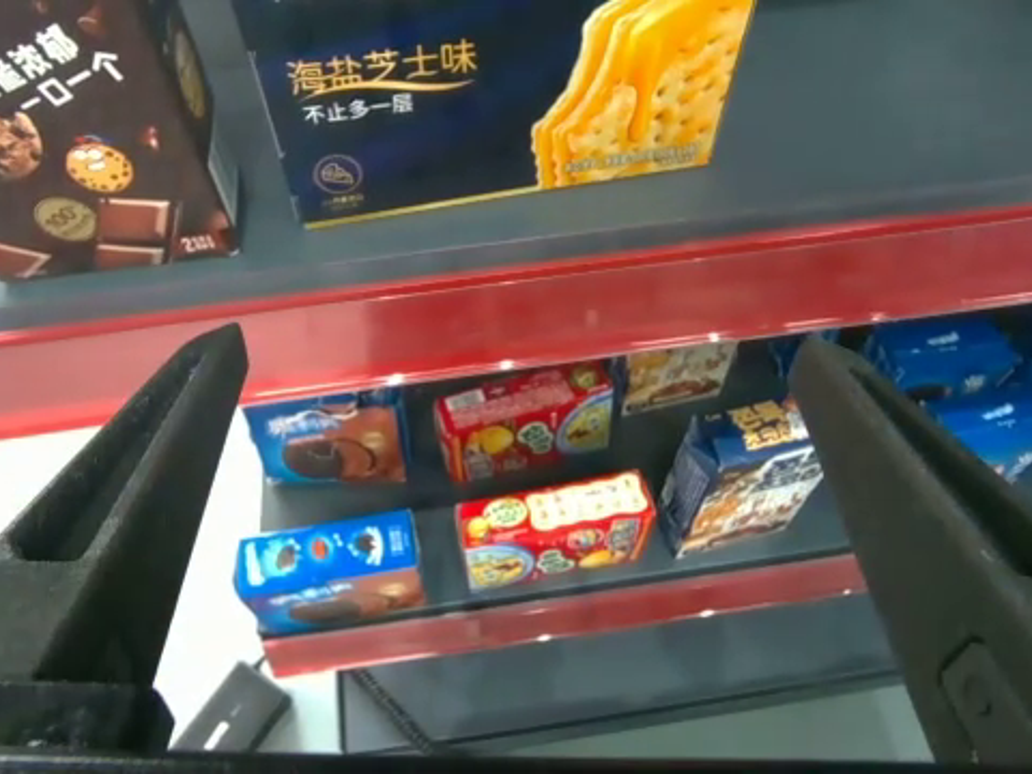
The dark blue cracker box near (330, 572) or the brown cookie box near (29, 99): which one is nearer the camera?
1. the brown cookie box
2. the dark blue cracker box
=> 1.
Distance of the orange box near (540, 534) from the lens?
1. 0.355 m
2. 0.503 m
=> 2.
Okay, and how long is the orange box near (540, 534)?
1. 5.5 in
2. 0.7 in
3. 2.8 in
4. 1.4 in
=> 1.
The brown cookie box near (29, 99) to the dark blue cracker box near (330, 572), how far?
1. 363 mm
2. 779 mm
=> 1.
